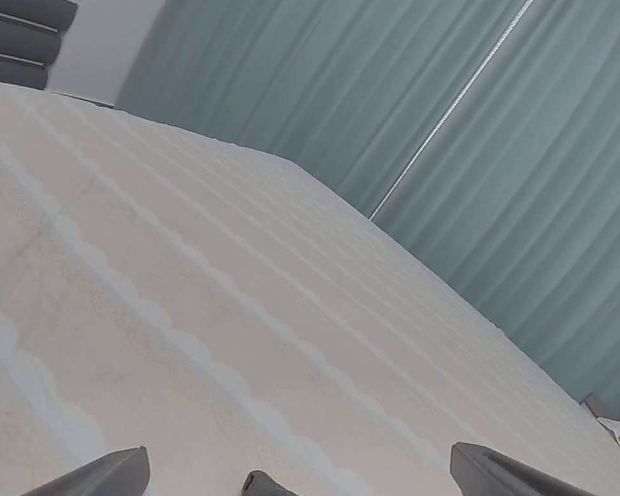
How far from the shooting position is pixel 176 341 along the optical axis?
0.165 meters

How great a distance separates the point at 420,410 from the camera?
25.2 centimetres

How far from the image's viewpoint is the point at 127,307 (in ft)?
0.534

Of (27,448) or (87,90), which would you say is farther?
(87,90)

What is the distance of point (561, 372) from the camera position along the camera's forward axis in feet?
3.932

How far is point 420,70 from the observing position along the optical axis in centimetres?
127.3

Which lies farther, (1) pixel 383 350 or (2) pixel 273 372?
(1) pixel 383 350

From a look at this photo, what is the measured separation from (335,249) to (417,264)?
53.9cm

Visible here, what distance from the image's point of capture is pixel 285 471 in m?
0.134

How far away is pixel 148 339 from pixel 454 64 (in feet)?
4.896

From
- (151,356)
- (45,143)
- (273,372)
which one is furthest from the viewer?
(45,143)

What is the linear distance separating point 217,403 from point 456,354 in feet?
1.333

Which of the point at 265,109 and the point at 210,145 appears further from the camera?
the point at 265,109

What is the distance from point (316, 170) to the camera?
1.456 m

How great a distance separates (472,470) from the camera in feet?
0.237

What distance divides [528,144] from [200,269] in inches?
54.91

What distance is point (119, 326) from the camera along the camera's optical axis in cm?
14.8

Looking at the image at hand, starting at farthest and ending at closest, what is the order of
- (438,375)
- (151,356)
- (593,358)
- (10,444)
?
1. (593,358)
2. (438,375)
3. (151,356)
4. (10,444)

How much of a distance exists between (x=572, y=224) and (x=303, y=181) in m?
1.092

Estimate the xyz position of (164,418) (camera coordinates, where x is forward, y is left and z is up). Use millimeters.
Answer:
(122, 62, -71)

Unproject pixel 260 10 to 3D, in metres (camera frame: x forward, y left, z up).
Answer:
(1.461, 0.230, 1.170)

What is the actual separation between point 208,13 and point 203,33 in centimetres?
11.8

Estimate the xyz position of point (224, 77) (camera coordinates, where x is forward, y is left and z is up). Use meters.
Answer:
(1.561, 0.415, 0.857)
